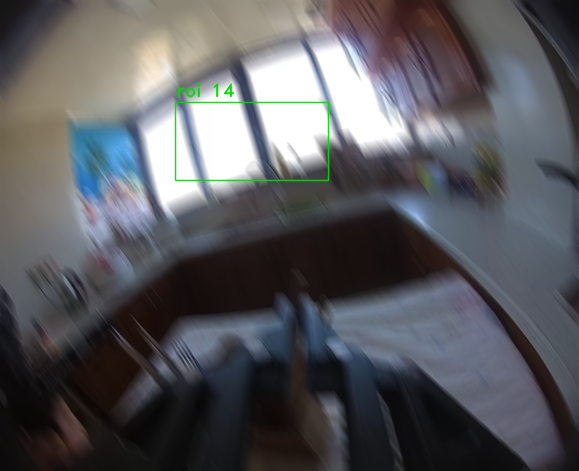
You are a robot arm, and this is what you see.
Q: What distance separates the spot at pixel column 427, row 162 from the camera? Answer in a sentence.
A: Along the camera's viewing axis, the spot at pixel column 427, row 162 is 4 ft out.
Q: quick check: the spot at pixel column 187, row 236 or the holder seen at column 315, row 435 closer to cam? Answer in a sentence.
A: Of the two, the spot at pixel column 187, row 236 and the holder seen at column 315, row 435, the one nearest the camera is the holder seen at column 315, row 435.
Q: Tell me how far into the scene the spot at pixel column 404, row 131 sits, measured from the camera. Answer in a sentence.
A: The camera is separated from the spot at pixel column 404, row 131 by 5 ft.
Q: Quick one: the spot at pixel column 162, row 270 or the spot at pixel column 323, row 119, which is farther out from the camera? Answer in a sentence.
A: Depth comparison of the spot at pixel column 323, row 119 and the spot at pixel column 162, row 270: the farther is the spot at pixel column 323, row 119.
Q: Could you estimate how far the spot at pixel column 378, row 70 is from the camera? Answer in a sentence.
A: Measured from the camera, the spot at pixel column 378, row 70 is 4 ft away.
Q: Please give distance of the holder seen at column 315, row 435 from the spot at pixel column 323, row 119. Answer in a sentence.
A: The distance of the holder seen at column 315, row 435 from the spot at pixel column 323, row 119 is about 6 ft.
